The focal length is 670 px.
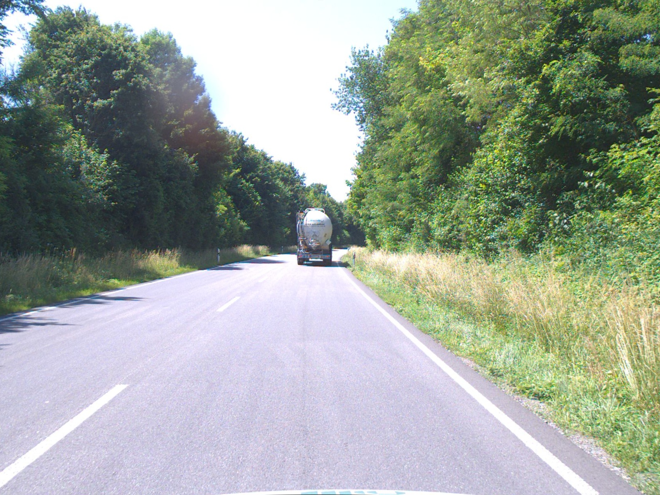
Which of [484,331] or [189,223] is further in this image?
[189,223]

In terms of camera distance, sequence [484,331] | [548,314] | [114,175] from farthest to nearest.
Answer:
[114,175] > [484,331] > [548,314]

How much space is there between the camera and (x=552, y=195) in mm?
19028

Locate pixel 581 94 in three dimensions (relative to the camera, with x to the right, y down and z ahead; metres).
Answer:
(6.06, -3.51, 16.18)

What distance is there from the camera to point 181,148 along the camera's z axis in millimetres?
52201

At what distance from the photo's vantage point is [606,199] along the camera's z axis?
14956 millimetres

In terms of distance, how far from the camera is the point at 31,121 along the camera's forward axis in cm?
2956

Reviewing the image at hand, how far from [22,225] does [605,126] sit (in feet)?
68.8

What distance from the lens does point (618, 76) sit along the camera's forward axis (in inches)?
678

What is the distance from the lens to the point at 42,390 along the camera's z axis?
6.88m

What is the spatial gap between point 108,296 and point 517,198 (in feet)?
39.4

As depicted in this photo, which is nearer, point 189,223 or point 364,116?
point 364,116

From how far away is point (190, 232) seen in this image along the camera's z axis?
175ft

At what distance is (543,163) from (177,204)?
117 ft

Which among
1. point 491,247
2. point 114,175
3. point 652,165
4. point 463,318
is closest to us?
point 463,318

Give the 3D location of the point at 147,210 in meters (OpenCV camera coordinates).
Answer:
(-11.64, -2.27, 42.26)

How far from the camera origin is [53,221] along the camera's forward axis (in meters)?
29.2

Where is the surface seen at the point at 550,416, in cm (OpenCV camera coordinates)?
(209, 153, 637)

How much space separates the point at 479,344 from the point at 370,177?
4840 cm

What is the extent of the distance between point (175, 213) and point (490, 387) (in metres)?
44.1

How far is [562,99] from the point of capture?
1693 centimetres

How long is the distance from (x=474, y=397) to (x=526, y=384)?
1.14 metres

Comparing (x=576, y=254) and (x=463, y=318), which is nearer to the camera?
(x=463, y=318)
